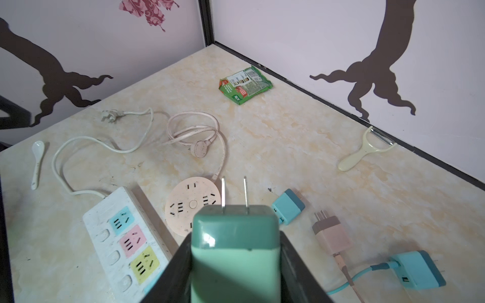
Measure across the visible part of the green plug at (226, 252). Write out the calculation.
Real size ≈ 4.0 cm
Opposite edges: (191, 252), (280, 252)
Size in pixels = 280 − 191 = 89 px
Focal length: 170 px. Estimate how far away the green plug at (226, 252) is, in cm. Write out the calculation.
Depth = focal length × real size ÷ size in pixels = 170 × 4.0 ÷ 89 = 7.6 cm
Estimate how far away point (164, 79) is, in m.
0.569
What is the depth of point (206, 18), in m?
0.662
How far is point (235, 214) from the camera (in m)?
0.079
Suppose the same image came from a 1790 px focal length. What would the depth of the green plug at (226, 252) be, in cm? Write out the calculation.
Depth = focal length × real size ÷ size in pixels = 1790 × 4.0 ÷ 89 = 80.4 cm
